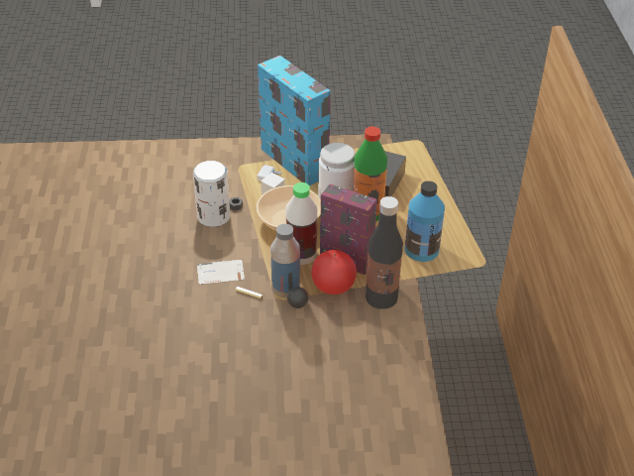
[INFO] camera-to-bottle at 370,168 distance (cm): 181
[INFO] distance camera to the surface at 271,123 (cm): 199
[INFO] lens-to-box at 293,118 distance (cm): 191
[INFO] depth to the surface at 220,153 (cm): 207
